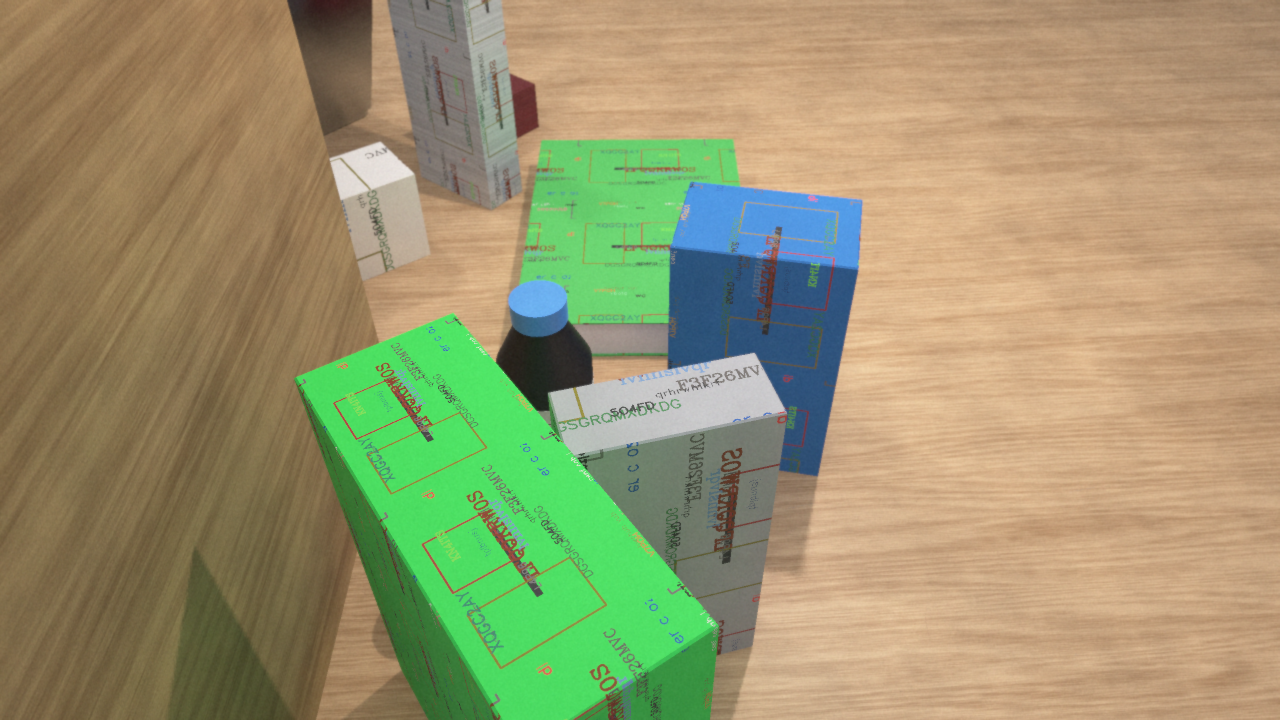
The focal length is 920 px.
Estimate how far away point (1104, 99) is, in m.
0.913
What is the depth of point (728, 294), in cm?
48.0
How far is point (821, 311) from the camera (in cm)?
47.5
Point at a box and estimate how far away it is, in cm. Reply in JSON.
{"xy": [768, 296], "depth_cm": 47.5}
